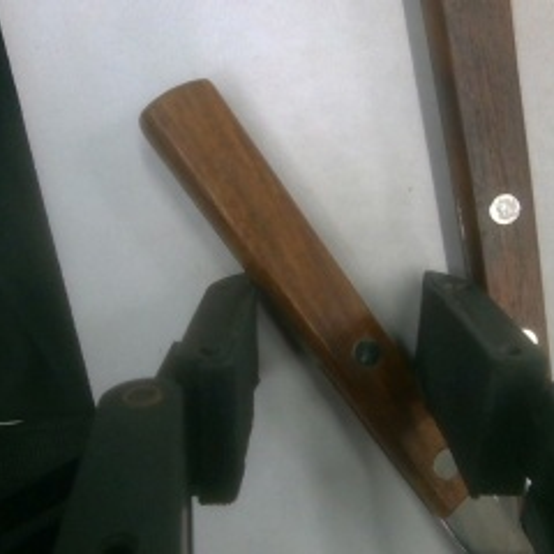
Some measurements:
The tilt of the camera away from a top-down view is 7°.
